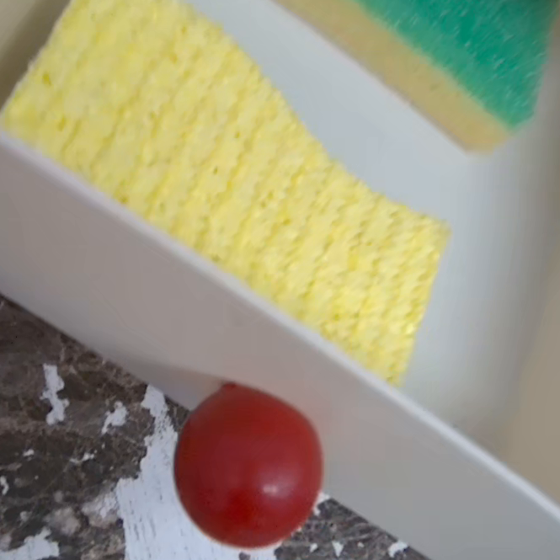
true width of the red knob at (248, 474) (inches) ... 1.1
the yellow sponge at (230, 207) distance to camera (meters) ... 0.135
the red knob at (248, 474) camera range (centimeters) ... 10.5
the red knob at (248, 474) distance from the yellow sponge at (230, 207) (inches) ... 2.4
